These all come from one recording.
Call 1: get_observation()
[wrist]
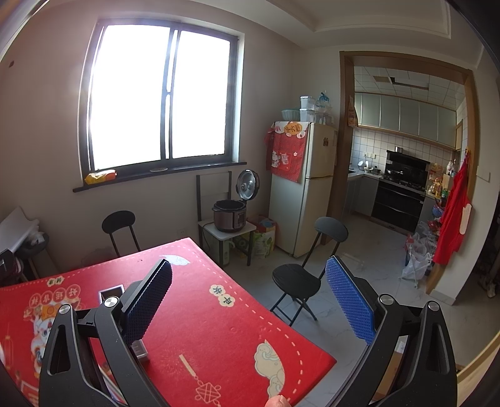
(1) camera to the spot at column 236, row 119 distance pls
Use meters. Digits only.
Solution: 1.76
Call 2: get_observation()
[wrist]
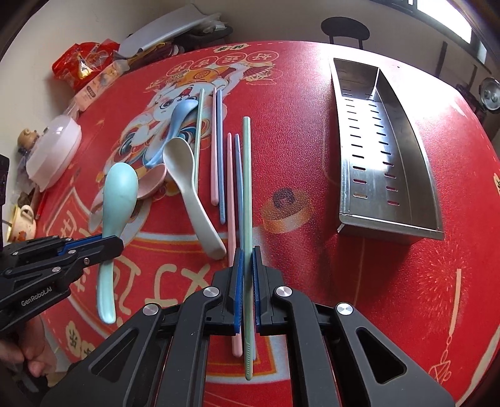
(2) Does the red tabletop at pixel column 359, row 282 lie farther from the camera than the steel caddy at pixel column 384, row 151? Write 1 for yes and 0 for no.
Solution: 0
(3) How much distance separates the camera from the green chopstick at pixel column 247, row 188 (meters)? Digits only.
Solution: 0.14
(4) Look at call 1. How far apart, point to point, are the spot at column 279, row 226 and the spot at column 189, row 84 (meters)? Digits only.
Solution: 1.70
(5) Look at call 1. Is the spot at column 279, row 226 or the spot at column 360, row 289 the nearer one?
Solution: spot at column 360, row 289
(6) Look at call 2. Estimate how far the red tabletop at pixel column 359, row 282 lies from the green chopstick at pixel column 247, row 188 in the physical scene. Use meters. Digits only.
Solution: 0.12
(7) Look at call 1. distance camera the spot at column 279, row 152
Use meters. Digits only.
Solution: 1.84
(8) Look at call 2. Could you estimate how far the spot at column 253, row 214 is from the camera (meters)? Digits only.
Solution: 0.17
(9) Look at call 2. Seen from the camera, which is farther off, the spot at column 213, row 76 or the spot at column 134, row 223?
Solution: spot at column 213, row 76
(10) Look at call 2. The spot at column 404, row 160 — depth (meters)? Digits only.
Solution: 0.16
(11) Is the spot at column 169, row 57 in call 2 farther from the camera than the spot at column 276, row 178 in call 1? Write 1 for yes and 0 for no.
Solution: 0
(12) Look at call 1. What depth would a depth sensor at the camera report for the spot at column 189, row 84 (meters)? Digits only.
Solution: 1.41
